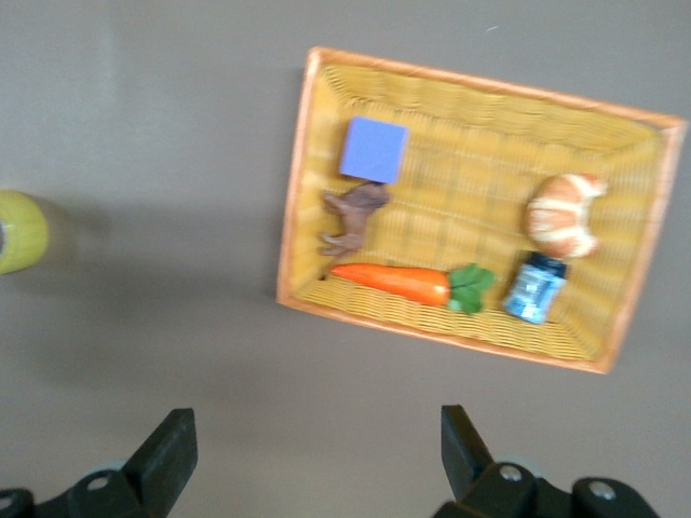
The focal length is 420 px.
the surface at (513, 310) z distance from camera ... 49.1 centimeters
d(the surface at (69, 286), the surface at (491, 41)) ... 61.7 centimeters
depth reading for the surface at (69, 286) ... 55.8 centimeters
the surface at (66, 248) depth (from camera) ... 55.0 centimeters
